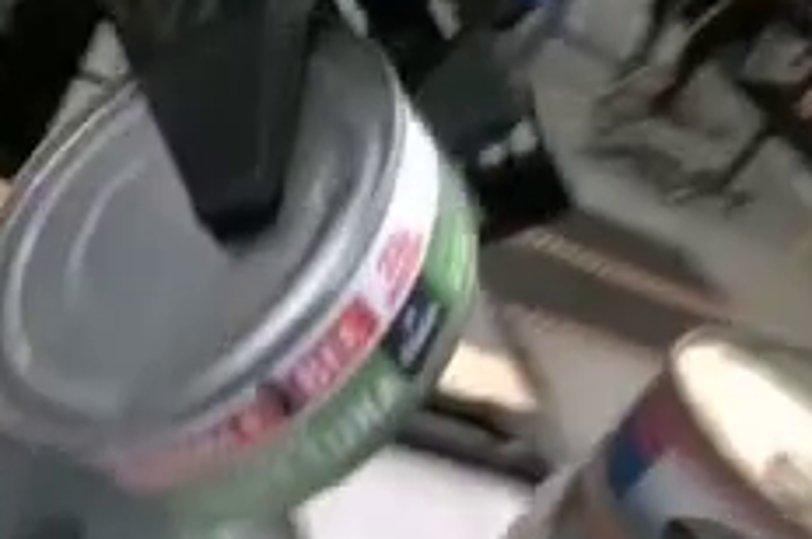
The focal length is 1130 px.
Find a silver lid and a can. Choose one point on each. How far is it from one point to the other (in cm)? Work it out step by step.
Silver lid: at (124, 320), depth: about 17.7 cm
Can: at (201, 362), depth: about 16.2 cm
Gap across the image: about 1.5 cm
Depth gap = 17.7 - 16.2 = 1.5 cm
Distance = sqrt(gap across the image^2 + depth gap^2) = sqrt(1.5^2 + 1.5^2) = 2.1 cm
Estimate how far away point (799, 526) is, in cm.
27.8
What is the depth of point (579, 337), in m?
3.299
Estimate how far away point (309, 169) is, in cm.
17.5
